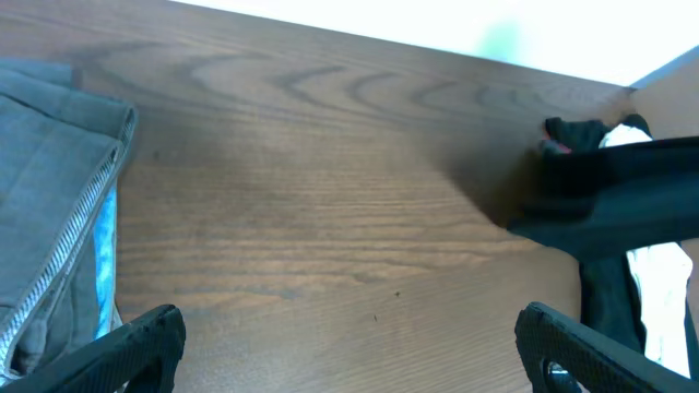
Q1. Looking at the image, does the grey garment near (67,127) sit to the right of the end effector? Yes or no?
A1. No

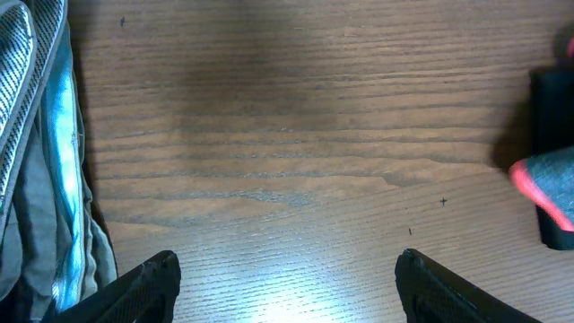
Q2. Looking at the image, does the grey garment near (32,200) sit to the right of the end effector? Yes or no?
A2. No

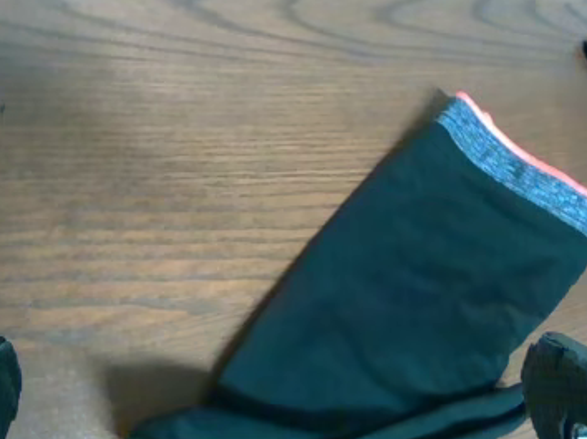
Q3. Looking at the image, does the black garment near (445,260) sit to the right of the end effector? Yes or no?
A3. Yes

